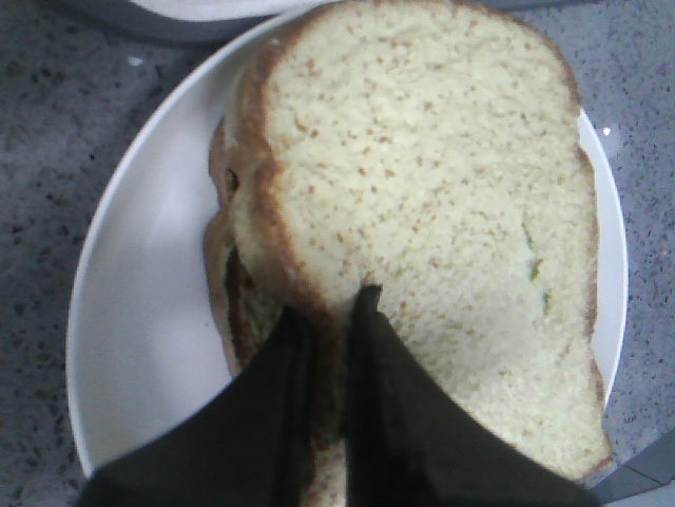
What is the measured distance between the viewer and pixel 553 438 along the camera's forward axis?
0.150 metres

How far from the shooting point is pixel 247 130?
107 mm

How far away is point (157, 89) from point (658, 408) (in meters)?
0.247

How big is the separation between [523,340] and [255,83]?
0.098m

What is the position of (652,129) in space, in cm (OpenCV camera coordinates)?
(13.3, -4.3, 22.2)

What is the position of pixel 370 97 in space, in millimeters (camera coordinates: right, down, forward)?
(7, -30, 118)

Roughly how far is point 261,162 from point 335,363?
46 mm

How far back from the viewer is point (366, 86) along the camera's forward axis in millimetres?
117

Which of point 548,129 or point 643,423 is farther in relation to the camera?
point 643,423

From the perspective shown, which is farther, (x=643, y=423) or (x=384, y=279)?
(x=643, y=423)

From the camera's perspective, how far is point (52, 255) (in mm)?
125

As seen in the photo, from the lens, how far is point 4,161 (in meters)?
0.120

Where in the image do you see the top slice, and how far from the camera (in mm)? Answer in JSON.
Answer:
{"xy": [421, 210], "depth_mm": 125}

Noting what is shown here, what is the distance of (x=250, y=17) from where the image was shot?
0.437 feet

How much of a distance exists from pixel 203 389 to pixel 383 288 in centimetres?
5.9

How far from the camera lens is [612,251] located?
18.8cm

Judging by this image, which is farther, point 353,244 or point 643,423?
point 643,423

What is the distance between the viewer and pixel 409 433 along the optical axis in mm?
70
